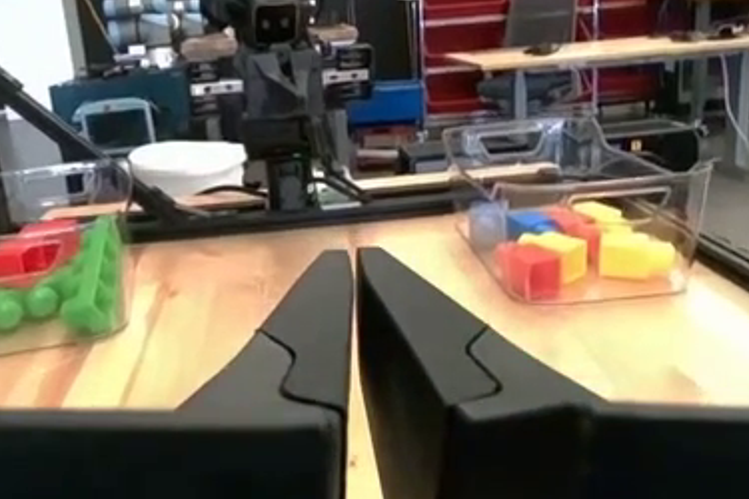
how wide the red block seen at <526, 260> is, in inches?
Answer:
1.9 in wide.
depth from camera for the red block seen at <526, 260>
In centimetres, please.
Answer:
Around 53.9 cm.
